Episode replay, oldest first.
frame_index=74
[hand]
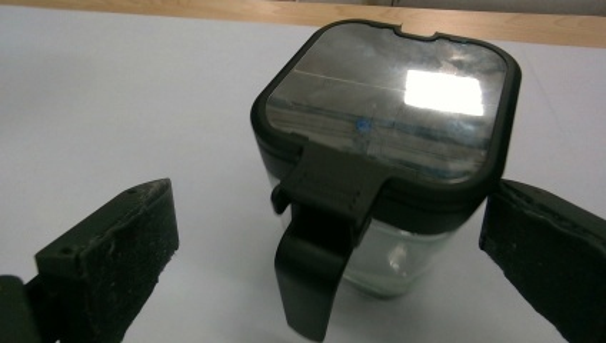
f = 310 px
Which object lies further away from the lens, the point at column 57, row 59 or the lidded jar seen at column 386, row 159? point at column 57, row 59
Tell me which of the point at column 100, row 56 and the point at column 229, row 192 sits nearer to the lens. point at column 229, row 192
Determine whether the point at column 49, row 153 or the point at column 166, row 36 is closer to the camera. point at column 49, row 153
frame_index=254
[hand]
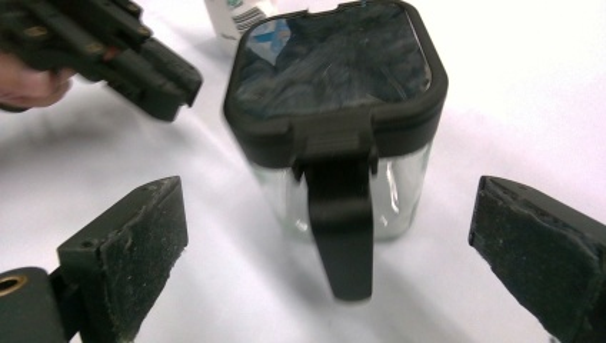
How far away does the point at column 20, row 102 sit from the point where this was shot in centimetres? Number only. 20.3
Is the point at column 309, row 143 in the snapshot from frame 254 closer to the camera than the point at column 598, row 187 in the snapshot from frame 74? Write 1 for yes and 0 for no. 1
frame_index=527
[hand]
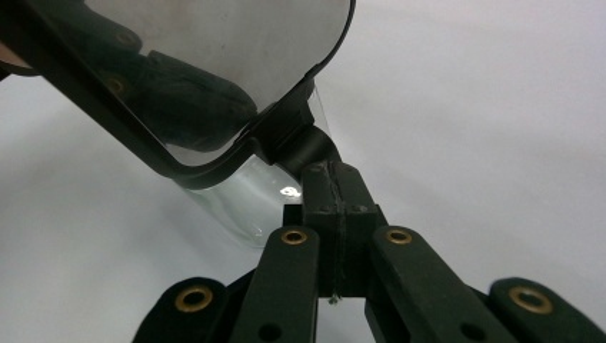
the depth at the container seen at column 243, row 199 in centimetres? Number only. 19.1
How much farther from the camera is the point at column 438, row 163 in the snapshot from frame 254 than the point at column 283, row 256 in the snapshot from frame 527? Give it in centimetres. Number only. 11.6
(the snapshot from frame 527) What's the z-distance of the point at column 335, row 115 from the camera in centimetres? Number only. 21.0
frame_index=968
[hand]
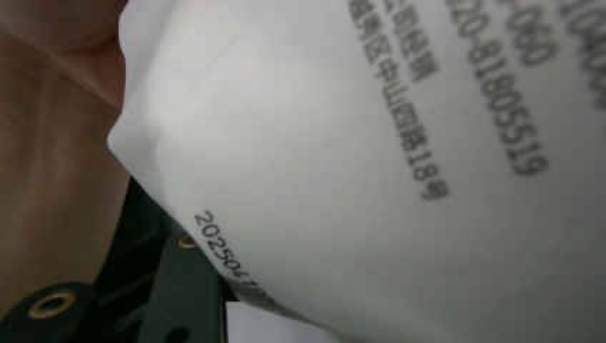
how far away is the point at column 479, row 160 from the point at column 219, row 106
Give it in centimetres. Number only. 4.6
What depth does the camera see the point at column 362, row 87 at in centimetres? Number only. 4.8
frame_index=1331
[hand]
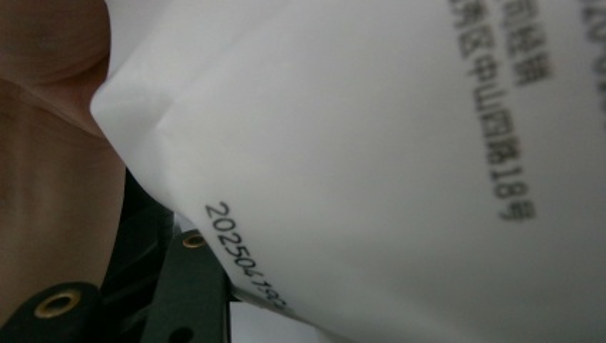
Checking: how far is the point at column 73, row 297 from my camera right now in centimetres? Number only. 6.6
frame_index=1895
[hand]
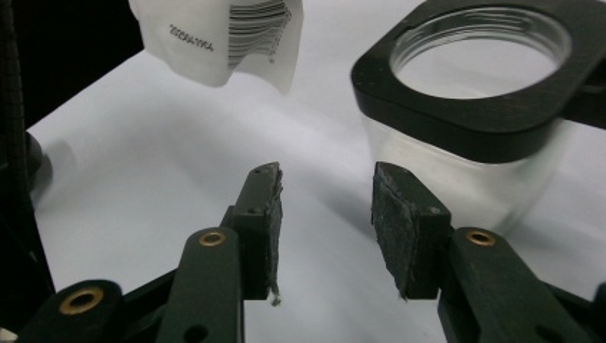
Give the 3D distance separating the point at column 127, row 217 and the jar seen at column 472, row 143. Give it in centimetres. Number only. 23.8
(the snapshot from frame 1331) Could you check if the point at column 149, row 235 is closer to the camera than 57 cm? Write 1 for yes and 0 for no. 1
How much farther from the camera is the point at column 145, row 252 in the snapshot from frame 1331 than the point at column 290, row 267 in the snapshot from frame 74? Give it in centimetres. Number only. 21.1
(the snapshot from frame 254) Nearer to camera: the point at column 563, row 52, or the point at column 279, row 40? point at column 279, row 40
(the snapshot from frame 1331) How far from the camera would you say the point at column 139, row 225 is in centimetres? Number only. 32.3
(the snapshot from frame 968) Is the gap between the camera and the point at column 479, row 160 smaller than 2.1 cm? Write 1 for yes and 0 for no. 0
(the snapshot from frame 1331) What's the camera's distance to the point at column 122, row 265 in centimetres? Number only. 28.8
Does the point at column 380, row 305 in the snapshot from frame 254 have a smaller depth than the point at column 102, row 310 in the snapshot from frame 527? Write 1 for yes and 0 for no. 1
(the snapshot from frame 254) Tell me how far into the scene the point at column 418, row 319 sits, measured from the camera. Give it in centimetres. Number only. 13.3
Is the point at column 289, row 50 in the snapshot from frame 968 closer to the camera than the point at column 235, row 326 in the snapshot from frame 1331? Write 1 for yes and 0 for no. 1
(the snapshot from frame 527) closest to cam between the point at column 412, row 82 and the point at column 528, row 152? point at column 528, row 152
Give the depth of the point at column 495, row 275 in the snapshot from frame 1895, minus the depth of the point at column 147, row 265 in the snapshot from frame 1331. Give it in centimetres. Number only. -23.5
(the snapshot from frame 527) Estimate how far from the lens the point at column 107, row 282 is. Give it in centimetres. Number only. 18.5
